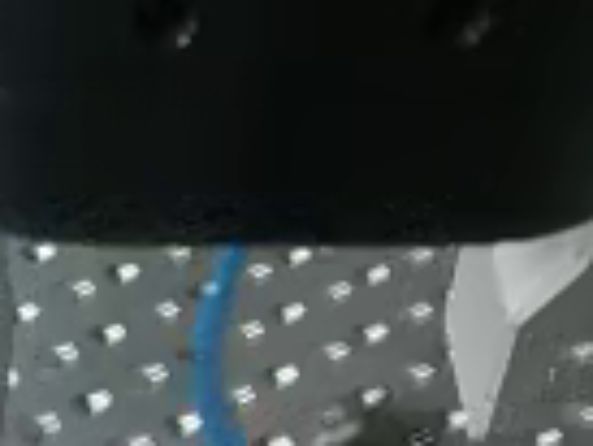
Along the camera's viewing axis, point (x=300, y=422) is 0.286 m out.
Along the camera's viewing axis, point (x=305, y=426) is 0.285 m out.
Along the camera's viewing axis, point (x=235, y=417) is 0.282 m out.
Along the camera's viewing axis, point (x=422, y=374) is 0.303 m out.
